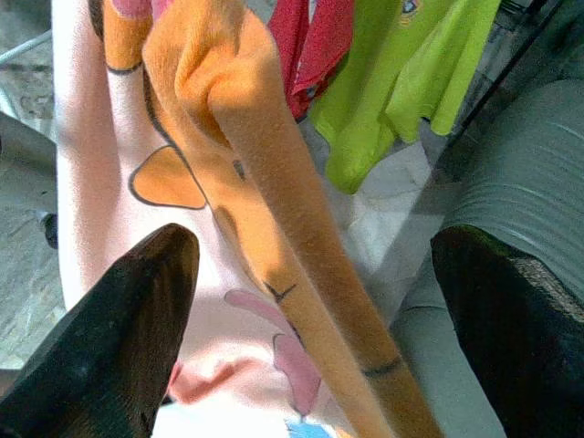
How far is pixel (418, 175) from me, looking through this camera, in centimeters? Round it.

It's roughly 100 centimetres from the lens.

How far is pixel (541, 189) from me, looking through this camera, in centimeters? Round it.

It's roughly 53 centimetres from the lens.

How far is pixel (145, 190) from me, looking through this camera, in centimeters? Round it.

It's roughly 15 centimetres from the lens.

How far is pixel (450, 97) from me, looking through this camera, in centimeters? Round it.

It's roughly 50 centimetres from the lens.

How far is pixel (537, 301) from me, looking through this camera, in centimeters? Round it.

It's roughly 6 centimetres from the lens.

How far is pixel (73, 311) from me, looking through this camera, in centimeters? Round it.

It's roughly 6 centimetres from the lens.

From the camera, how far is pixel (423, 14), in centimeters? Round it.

Depth: 49 centimetres.

